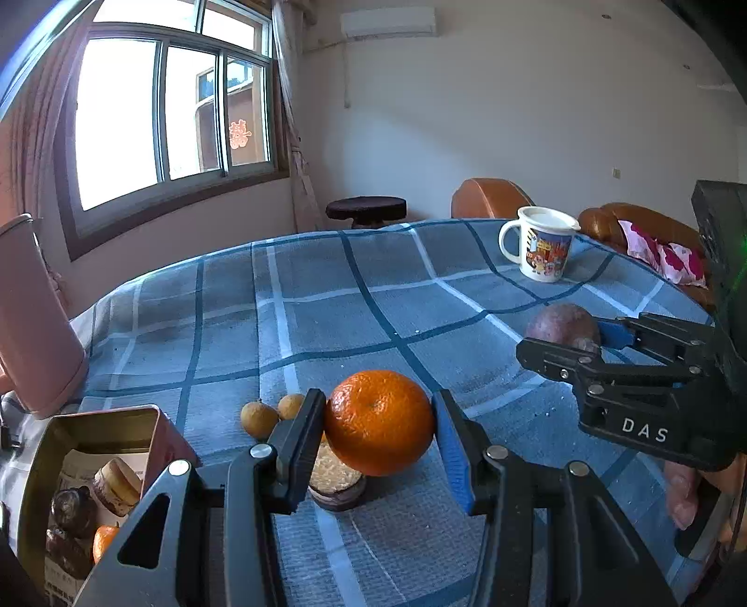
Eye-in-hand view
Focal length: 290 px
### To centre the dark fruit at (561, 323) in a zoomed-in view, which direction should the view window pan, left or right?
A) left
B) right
B

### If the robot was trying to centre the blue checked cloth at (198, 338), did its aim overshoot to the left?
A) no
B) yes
A

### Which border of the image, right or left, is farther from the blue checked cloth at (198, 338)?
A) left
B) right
B

